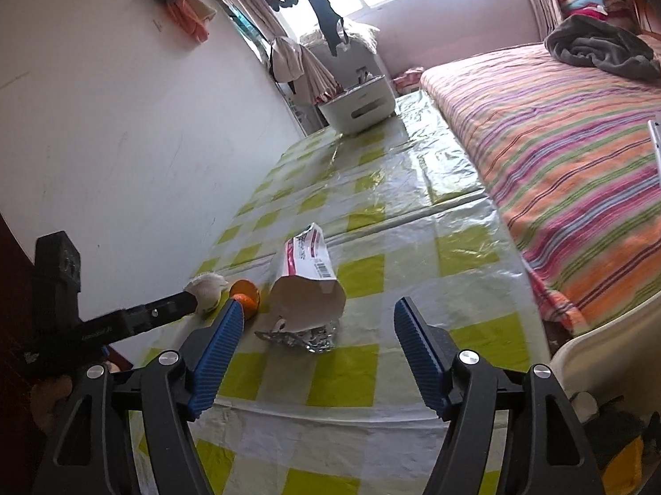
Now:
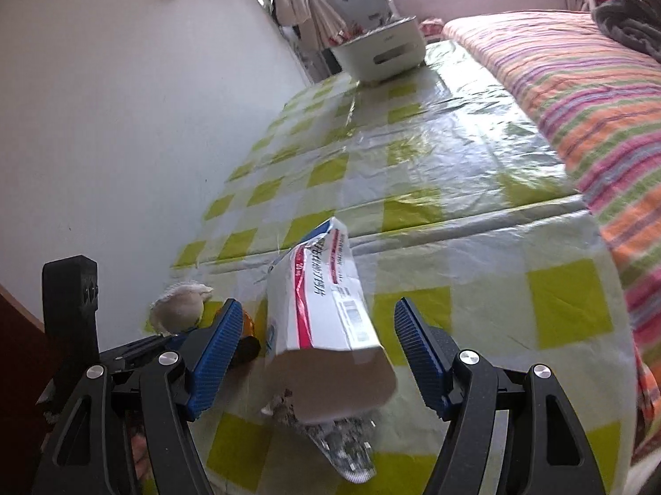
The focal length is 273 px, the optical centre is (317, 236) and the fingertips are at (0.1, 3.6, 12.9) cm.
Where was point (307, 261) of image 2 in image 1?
[295, 243]
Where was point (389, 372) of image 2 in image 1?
[343, 296]
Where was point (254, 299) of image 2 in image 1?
[260, 284]
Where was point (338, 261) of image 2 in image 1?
[316, 247]
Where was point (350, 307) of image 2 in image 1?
[321, 265]
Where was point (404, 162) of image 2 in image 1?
[366, 189]
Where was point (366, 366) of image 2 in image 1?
[329, 295]
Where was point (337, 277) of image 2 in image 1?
[314, 254]
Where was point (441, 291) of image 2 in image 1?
[379, 256]
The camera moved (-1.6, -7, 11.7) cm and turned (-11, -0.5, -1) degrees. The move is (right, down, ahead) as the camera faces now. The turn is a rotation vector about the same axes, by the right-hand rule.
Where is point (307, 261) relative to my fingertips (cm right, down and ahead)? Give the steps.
Match in image 1: (295, 243)
Lens distortion: small
With the camera's turn undone = (295, 243) rotated by (11, 0.5, 1) degrees = (297, 190)
Disparity in y = 190 − 261 = -71 px
Pixels from centre = 190 − 236 = -46 px
Depth = (focal length × move down − pixels from centre × move ahead) ÷ disparity = (273 × (-7) − (-46) × 11.7) ÷ (-71) = (-1911 − (-538.2)) ÷ (-71) = -1372.8 ÷ (-71) = 19.3 cm
Right of the camera = (x − centre x) × depth ÷ focal length = (307 − 317) × 19.3 ÷ 273 = -0.7 cm
Down from the camera = (y − centre y) × depth ÷ focal length = (261 − 236) × 19.3 ÷ 273 = 1.8 cm
Offset = (right, down, depth) − fingertips = (-0.7, 1.8, 19.3) − (0.1, 3.6, 12.9) = (-0.8, -1.8, 6.4) cm
Between the fingers? no
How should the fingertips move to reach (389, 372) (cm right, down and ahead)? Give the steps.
Match in image 1: (343, 296)
Lens distortion: too large to triangulate
Estimated depth ≈ 13.2 cm
Right of the camera ≈ 3.9 cm
Down from the camera ≈ 7.4 cm
Offset = (right, down, depth) − fingertips = (3.9, 7.4, 13.2) − (0.1, 3.6, 12.9) = (3.8, 3.8, 0.3) cm
Between the fingers? no
